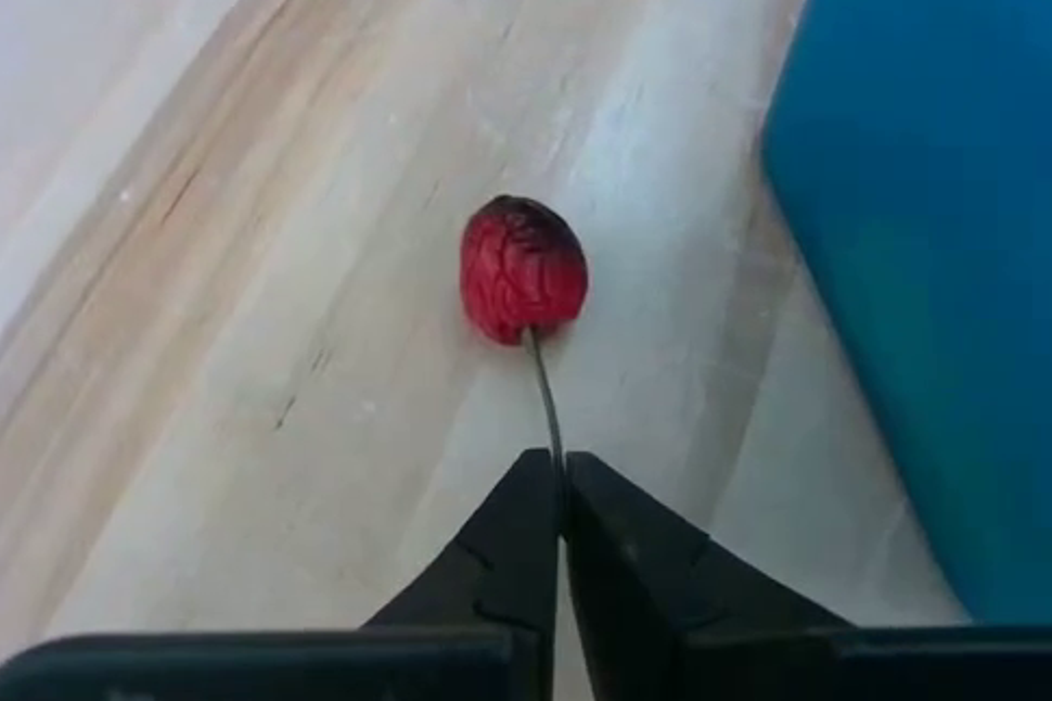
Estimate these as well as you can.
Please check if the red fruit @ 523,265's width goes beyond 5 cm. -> No
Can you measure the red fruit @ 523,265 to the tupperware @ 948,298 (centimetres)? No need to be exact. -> 6
